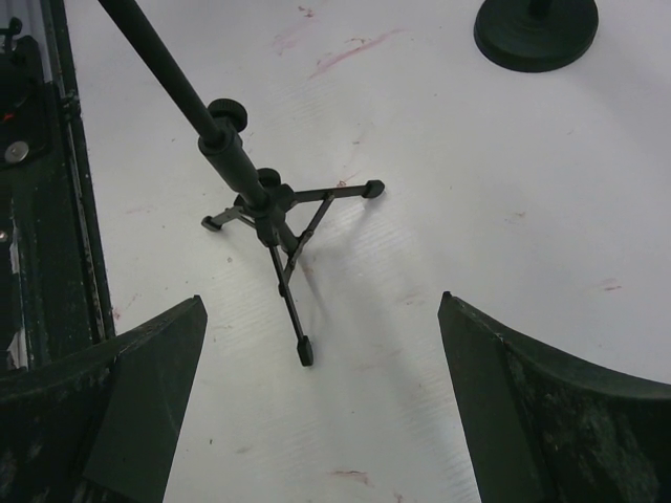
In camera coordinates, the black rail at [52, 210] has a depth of 0.42 m.
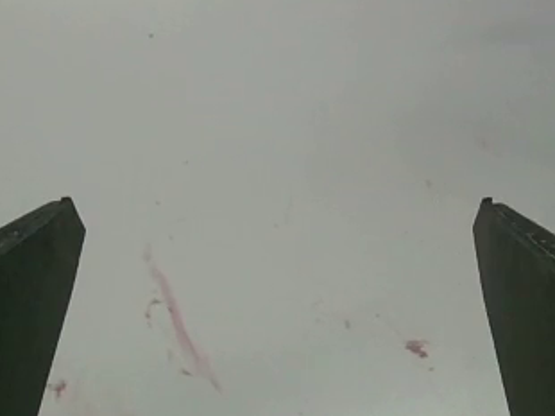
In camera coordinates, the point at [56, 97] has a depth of 0.56 m.
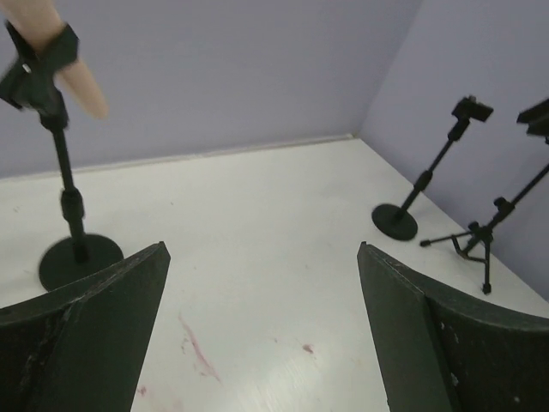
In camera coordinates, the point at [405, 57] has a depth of 0.91 m.
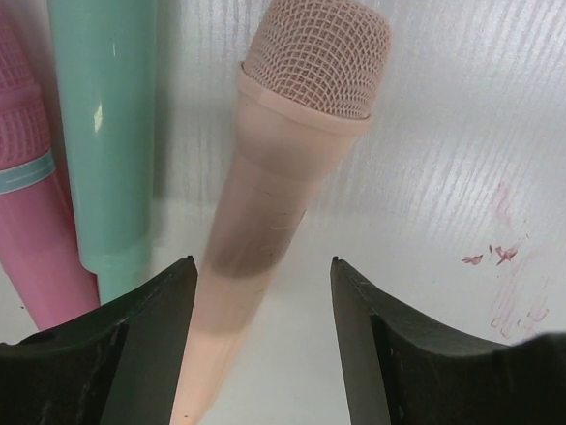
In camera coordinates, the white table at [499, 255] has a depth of 0.19 m.
